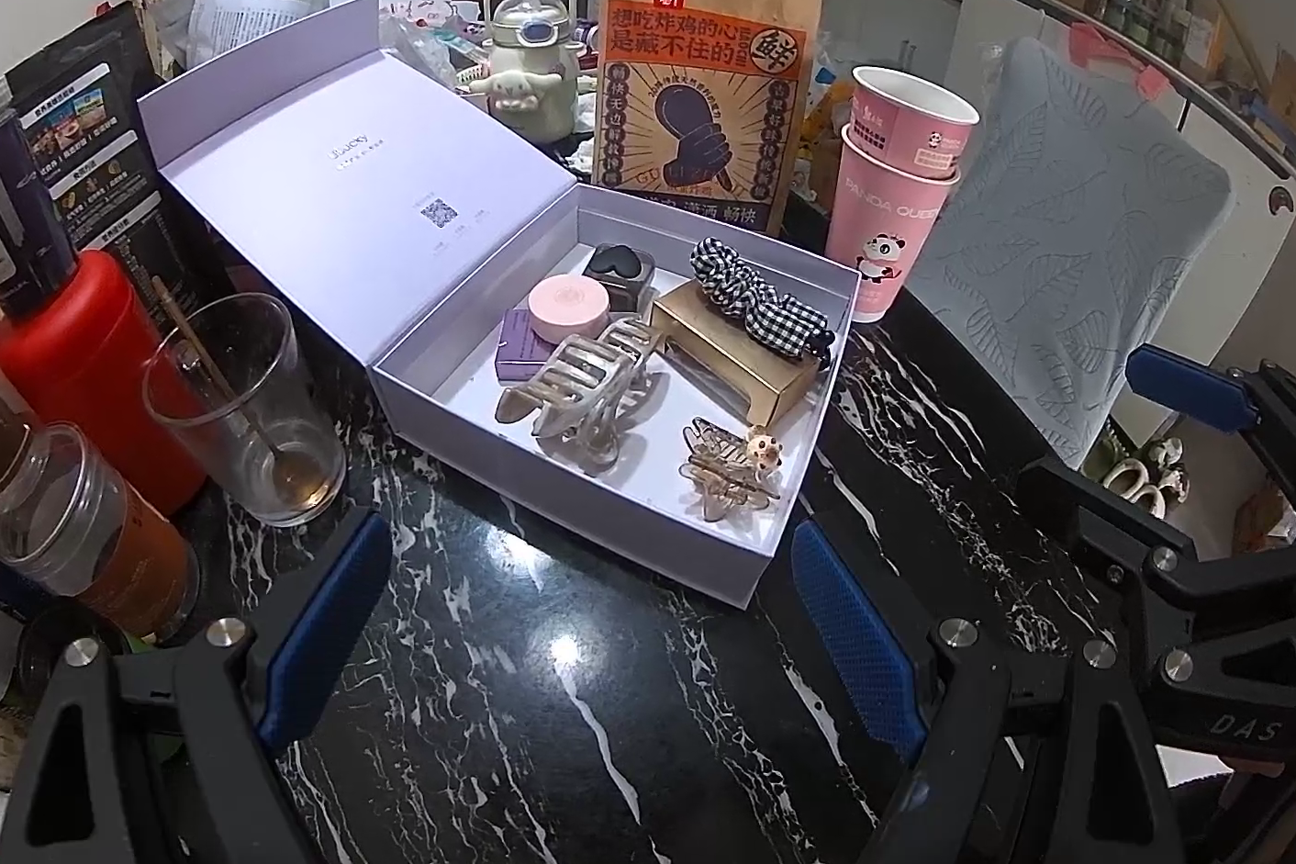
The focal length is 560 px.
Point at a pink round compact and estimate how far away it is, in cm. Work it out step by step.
Pixel: (567, 304)
Opposite edges: (527, 315), (609, 300)
Span in the image = √((609 − 527)² + (315 − 300)²) = 83 px
Actual span ≈ 5.1 cm
Depth = focal length × actual span / span in the image = 560 × 5.1 / 83 = 34.4 cm
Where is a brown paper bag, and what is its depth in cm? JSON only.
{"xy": [700, 106], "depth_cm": 36.3}
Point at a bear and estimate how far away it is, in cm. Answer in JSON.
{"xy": [728, 469], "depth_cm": 27.4}
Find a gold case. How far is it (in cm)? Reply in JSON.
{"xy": [737, 350], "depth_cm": 31.3}
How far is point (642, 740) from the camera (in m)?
0.21
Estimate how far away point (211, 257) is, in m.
0.35
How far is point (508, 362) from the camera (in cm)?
33.9
